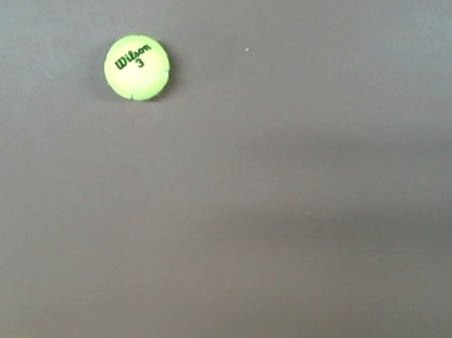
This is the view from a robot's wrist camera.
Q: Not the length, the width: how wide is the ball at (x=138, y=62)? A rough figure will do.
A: 3 inches
